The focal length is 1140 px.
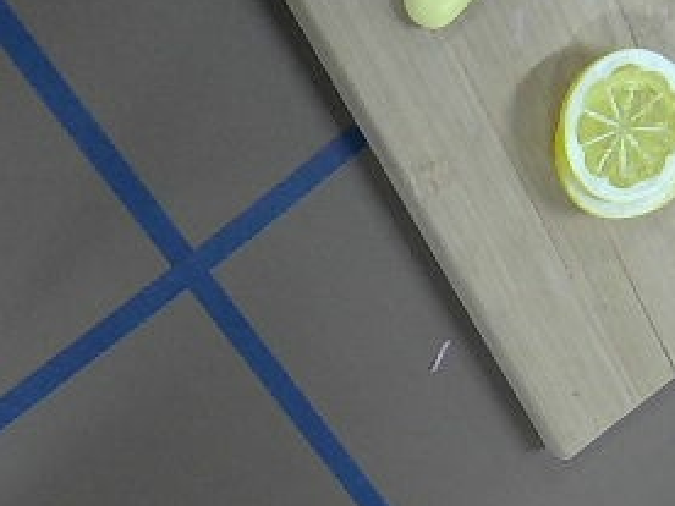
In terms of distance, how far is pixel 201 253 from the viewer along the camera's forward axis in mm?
427

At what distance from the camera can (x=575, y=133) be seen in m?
0.430

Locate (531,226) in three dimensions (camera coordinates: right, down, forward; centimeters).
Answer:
(7.8, -1.1, 45.5)

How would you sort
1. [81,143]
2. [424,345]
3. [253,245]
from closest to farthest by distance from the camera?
1. [81,143]
2. [253,245]
3. [424,345]

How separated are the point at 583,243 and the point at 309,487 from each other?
15.1cm

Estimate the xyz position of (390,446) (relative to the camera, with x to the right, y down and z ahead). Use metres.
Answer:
(0.022, 0.081, 0.472)

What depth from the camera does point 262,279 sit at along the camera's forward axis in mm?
438

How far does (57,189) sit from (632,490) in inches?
11.55

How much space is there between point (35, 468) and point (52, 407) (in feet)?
0.080

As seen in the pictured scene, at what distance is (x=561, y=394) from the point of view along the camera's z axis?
0.479 m

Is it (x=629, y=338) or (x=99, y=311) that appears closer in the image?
(x=99, y=311)

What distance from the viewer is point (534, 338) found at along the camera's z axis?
1.534 feet

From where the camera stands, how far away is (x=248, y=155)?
1.396ft

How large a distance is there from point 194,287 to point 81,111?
75mm

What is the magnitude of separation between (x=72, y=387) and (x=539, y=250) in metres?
0.190

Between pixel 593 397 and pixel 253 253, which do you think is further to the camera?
pixel 593 397

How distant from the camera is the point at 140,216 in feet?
1.369

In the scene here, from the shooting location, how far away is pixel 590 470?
0.509m

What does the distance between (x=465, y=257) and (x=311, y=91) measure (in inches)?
3.45

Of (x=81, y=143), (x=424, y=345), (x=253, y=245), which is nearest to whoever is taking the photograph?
(x=81, y=143)

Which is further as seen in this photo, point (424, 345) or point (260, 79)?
point (424, 345)

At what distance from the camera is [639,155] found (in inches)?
17.42

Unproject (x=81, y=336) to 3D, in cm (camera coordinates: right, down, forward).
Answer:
(-9.3, 3.1, 41.9)
